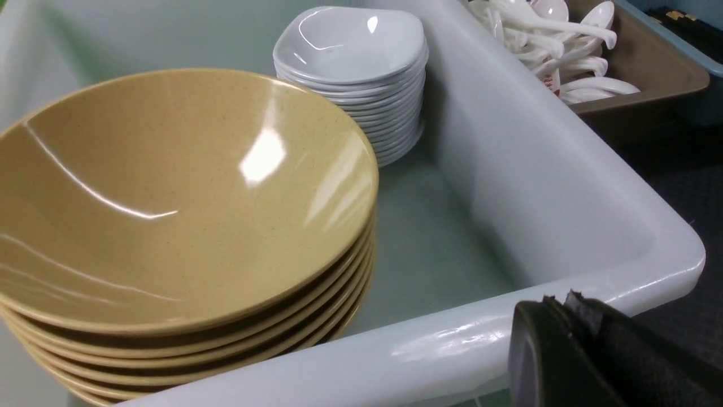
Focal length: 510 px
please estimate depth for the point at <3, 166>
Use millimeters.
Approximately 293 millimeters.
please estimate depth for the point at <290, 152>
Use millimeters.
Approximately 372 millimeters.
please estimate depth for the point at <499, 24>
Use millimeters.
Approximately 534 millimeters.
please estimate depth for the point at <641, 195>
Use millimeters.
Approximately 284 millimeters.
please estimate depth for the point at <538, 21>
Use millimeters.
Approximately 541 millimeters.
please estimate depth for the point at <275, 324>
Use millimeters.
Approximately 255 millimeters.
